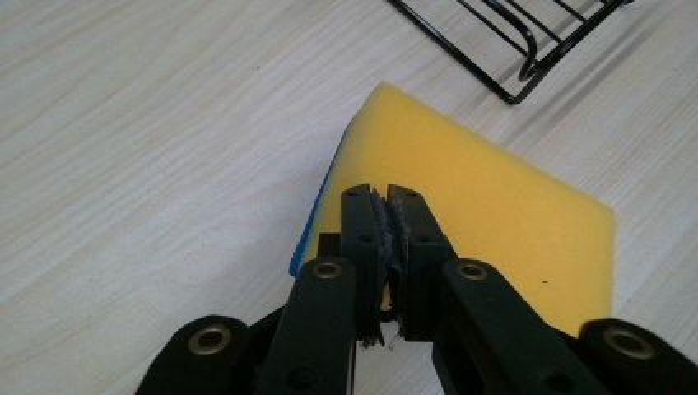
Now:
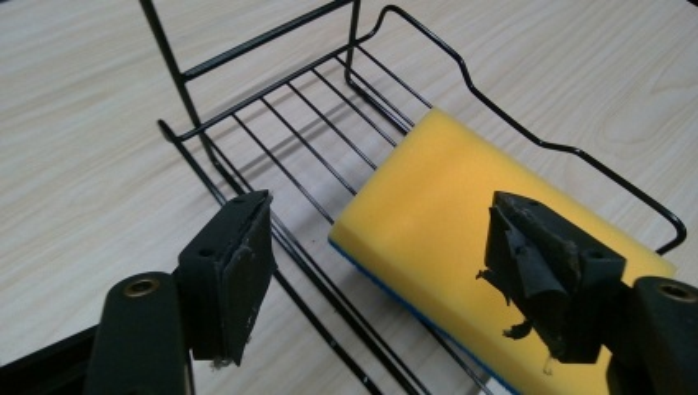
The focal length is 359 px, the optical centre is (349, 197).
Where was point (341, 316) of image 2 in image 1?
[405, 17]
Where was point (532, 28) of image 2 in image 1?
out of view
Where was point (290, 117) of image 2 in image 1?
out of view
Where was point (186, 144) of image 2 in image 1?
out of view
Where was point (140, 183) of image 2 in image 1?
out of view
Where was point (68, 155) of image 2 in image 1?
out of view
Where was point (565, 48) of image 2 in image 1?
out of view
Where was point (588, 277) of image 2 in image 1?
on the gripper
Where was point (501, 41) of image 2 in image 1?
out of view
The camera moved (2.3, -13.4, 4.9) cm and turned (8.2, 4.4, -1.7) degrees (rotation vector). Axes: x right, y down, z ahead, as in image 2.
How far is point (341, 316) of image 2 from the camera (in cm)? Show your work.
In image 1: (405, 17)
Lens distortion: small
Corrected for the turn = (405, 17) rotated by (-8.2, -4.4, 1.7) degrees = (379, 80)
Shift in y = 80 − 316 = -236 px
Pixels from centre = 80 − 197 = -117 px
Depth = (focal length × move down − pixels from centre × move ahead) / shift = (359 × (-13.4) − (-117) × 4.9) / (-236) = (-4810.6 − (-573.3)) / (-236) = -4237.3 / (-236) = 18.0 cm
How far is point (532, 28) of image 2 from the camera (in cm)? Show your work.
In image 1: out of view, so can't triangulate
Estimated depth ≈ 29.1 cm
